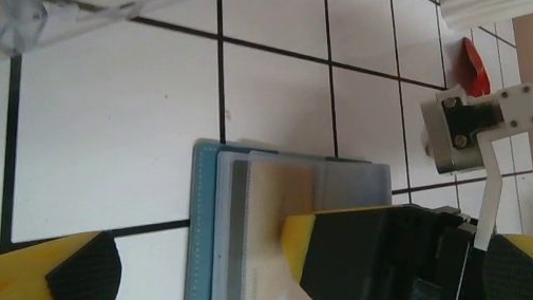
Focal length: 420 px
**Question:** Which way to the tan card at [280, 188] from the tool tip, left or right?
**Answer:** left

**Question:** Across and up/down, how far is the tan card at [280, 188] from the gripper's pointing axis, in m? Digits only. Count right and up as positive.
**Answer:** [-0.011, -0.079]

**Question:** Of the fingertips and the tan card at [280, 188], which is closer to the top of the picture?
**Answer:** the tan card at [280, 188]

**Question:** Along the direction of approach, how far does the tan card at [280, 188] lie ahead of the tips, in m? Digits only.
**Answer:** 0.123

